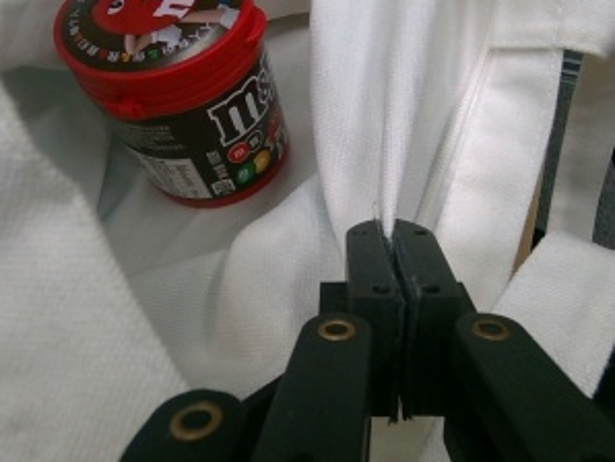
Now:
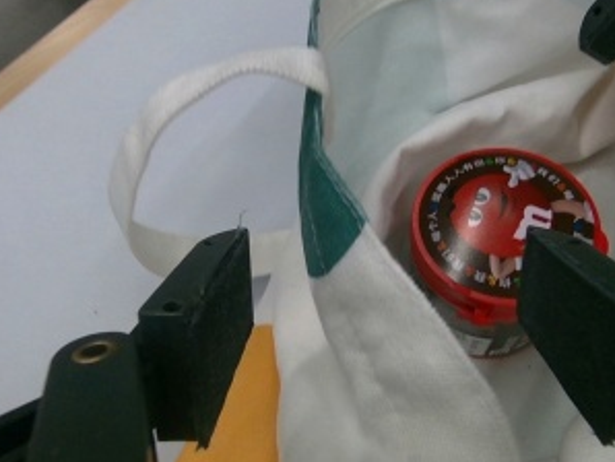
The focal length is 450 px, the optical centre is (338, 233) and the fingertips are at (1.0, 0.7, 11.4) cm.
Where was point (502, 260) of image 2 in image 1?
[138, 38]
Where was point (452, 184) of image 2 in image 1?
out of view
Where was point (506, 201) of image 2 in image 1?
out of view
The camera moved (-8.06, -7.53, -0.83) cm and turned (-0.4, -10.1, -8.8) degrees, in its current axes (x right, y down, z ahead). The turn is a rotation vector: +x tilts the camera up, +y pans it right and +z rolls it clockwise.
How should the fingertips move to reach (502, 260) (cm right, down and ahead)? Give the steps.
In image 1: (138, 38)
Lens distortion: small
With the camera's turn undone = (138, 38) rotated by (0.4, 10.1, 8.8) degrees = (256, 24)
Parallax in x = 256 − 502 = -246 px
Pixels from centre = 256 − 338 = -82 px
Depth = (focal length × move right − pixels from centre × move ahead) / parallax = (450 × (-8.06) − (-82) × (-0.83)) / (-246) = (-3627 − 68.06) / (-246) = -3695.06 / (-246) = 15.0 cm
Right of the camera = (x − centre x) × depth / focal length = (502 − 338) × 15.0 / 450 = 5.5 cm
Down from the camera = (y − centre y) × depth / focal length = (260 − 233) × 15.0 / 450 = 0.9 cm
Offset = (right, down, depth) − fingertips = (5.5, 0.9, 15.0) − (1.0, 0.7, 11.4) = (4.5, 0.2, 3.6) cm
Between the fingers? no
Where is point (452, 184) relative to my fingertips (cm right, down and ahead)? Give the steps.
In image 1: out of view, so can't triangulate
Depth ≈ 16.6 cm
Right of the camera = (x − centre x) × depth / focal length = (452 − 338) × 16.6 / 450 = 4.2 cm
Down from the camera = (y − centre y) × depth / focal length = (184 − 233) × 16.6 / 450 = -1.8 cm
Offset = (right, down, depth) − fingertips = (4.2, -1.8, 16.6) − (1.0, 0.7, 11.4) = (3.2, -2.5, 5.2) cm
Between the fingers? no
